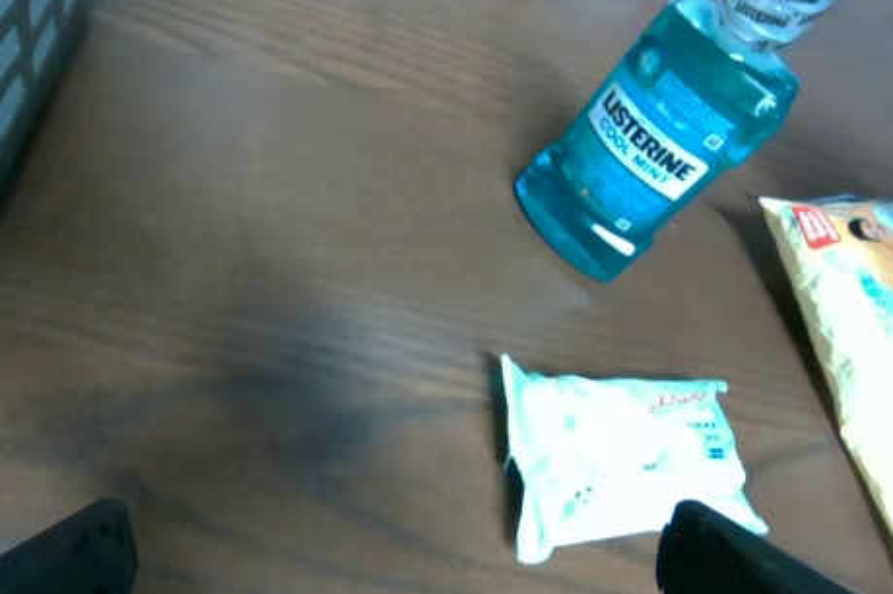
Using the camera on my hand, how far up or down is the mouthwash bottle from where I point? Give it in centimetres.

4 cm up in the tool frame.

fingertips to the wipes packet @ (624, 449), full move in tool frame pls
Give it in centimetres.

In the end effector's own frame, reaching the wipes packet @ (624, 449) takes a move of 10 cm right, 10 cm down and 15 cm forward.

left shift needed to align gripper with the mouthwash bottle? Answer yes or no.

no

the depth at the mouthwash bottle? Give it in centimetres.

It's 25 cm away.

